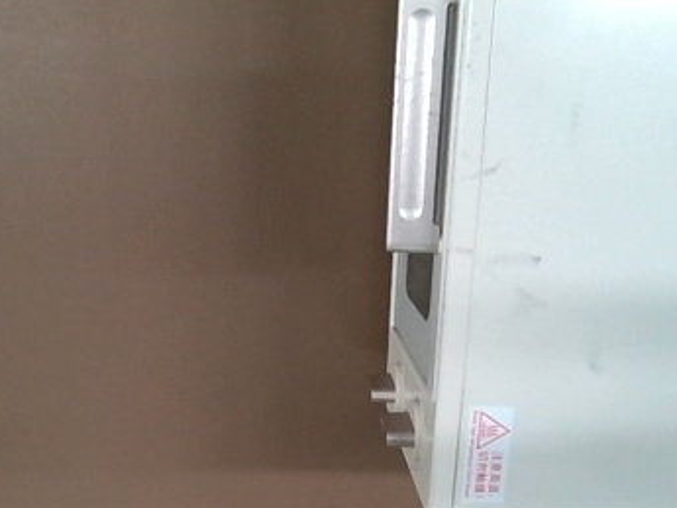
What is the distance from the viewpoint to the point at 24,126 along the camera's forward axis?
21.49 inches

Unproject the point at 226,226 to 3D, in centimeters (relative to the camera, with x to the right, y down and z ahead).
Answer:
(-8.6, -2.0, 57.4)

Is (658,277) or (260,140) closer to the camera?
(658,277)

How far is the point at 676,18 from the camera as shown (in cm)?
37.1

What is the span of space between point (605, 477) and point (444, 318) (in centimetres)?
12.6

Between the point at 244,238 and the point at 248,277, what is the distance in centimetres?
3.1

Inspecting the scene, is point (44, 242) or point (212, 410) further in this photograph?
point (212, 410)

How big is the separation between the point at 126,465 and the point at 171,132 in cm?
27.3

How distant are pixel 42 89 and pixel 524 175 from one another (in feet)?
1.167

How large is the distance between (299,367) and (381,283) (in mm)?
93

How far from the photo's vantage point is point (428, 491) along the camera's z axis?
406mm

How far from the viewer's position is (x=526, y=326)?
391 mm

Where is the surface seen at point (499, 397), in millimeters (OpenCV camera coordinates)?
(82, 74, 397)

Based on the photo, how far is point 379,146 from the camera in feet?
1.888

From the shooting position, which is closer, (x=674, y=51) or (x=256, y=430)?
(x=674, y=51)

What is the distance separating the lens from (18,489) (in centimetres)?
59.4

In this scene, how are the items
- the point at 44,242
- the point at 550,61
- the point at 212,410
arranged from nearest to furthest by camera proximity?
the point at 550,61 → the point at 44,242 → the point at 212,410

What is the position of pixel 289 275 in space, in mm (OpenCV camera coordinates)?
(-39, 17, 585)

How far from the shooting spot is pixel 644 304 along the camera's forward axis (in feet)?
1.295

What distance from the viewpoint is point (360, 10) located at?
557 millimetres

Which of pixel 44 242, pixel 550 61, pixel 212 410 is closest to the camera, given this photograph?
pixel 550 61

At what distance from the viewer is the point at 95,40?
54.1 cm

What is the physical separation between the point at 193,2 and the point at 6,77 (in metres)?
0.146
